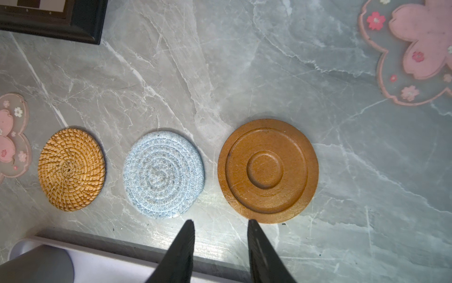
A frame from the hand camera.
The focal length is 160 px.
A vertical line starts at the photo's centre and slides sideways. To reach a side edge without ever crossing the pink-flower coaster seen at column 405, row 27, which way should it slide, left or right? left
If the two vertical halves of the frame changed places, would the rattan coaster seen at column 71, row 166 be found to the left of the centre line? no
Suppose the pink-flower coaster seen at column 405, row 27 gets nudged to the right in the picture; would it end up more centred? no
